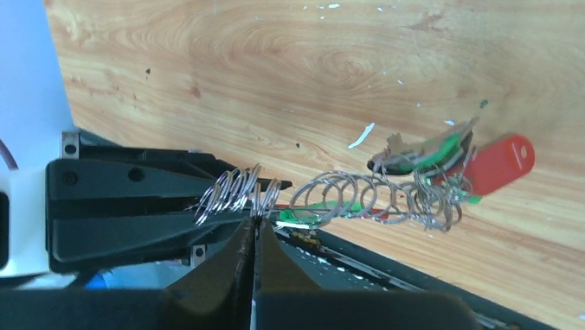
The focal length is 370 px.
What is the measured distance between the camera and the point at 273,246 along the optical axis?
107 millimetres

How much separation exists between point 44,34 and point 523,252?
74.7 cm

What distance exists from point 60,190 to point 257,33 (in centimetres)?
23.0

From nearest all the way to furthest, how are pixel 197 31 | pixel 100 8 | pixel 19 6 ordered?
pixel 197 31, pixel 100 8, pixel 19 6

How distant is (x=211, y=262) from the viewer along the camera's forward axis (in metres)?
0.094

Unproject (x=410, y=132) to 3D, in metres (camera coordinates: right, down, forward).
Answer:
(0.091, -0.025, 0.296)

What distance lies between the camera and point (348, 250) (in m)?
0.398

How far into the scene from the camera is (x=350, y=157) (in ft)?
1.097

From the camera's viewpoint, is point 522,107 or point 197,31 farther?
point 197,31

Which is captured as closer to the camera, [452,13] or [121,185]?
[121,185]

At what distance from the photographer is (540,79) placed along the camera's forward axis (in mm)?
236

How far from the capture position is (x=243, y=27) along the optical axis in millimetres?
354

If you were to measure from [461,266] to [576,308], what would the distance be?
0.076m

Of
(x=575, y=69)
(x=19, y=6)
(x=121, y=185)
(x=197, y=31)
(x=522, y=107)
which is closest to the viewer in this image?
(x=121, y=185)

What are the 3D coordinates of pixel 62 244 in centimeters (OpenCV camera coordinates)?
(-11.5, 4.0, 17.9)

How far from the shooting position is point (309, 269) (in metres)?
0.417

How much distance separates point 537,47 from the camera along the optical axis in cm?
23.1

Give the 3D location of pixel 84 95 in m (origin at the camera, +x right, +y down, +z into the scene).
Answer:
(-0.342, -0.115, 0.594)

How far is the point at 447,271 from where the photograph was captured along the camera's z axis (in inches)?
12.50

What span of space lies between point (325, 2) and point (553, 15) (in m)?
0.151

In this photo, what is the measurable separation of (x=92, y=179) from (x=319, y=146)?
21.0 cm

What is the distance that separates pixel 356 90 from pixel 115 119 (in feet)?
1.347
